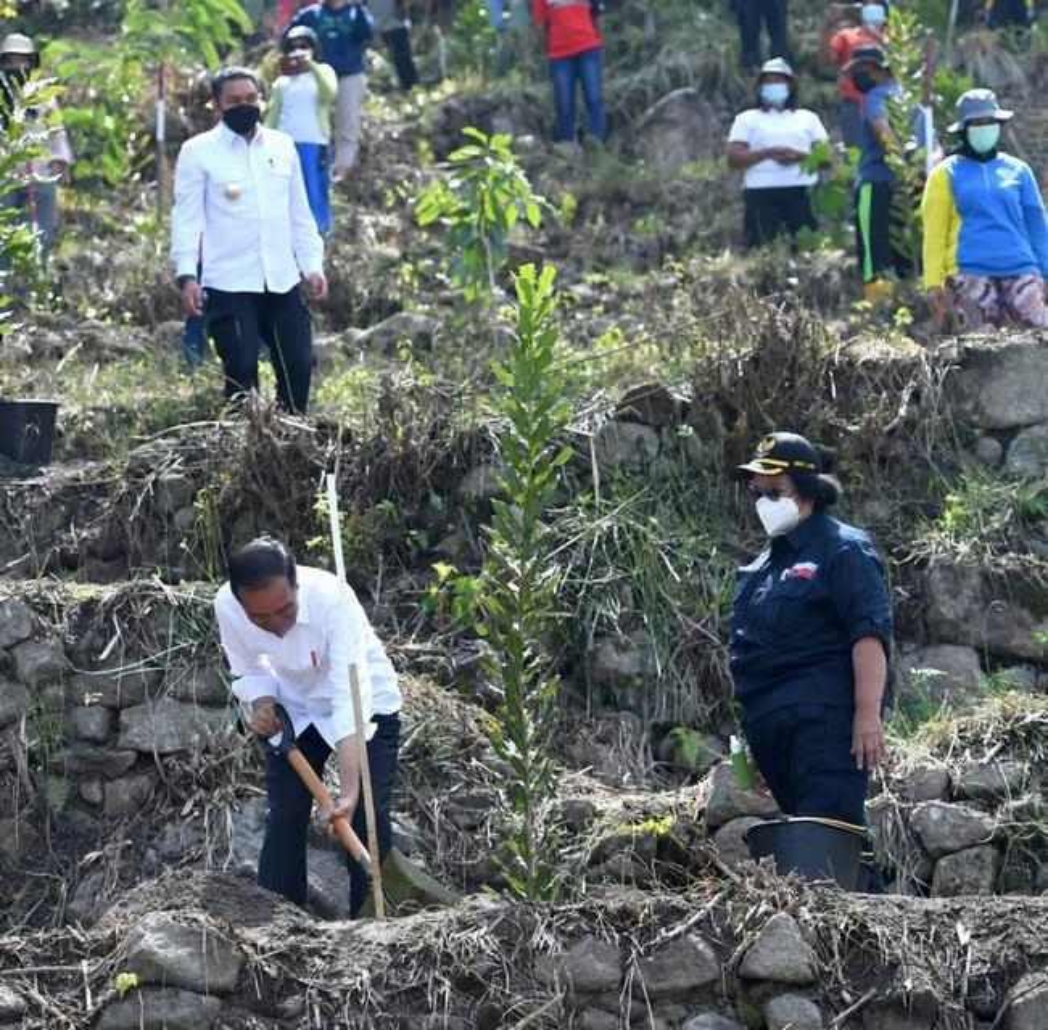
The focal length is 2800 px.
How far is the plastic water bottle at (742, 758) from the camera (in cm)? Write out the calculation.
Edge pixels: (732, 735), (749, 789)
Physical span ~ 18.7 cm
Apparent span = sqrt((749 - 732)**2 + (789 - 735)**2) = 57 px
Distance = focal length * physical span / apparent span = 2800 * 18.7 / 57 = 918.6 cm
